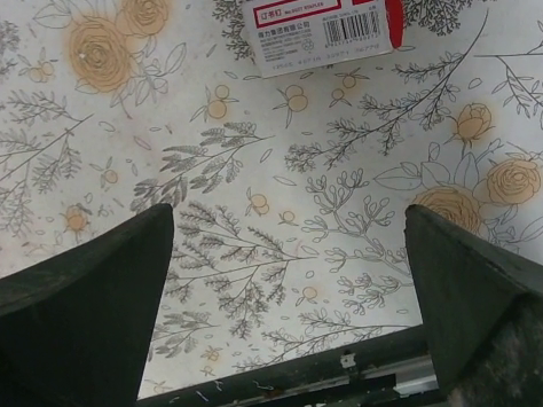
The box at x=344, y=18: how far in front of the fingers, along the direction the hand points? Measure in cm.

Around 10.3 cm to go.

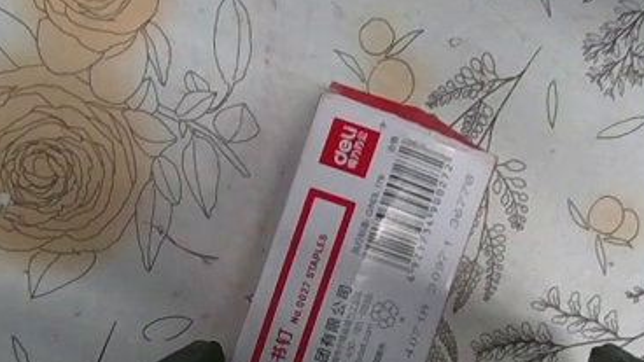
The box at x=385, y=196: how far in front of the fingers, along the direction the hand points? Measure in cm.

Around 2.1 cm to go.

